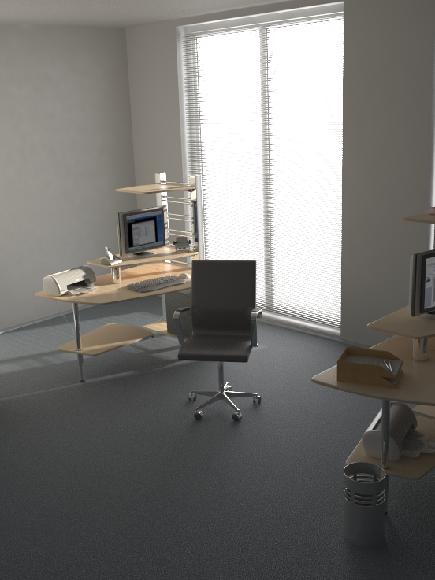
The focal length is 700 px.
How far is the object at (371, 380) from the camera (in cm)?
376.9
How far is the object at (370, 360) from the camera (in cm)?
375.5
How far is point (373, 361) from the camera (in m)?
3.754
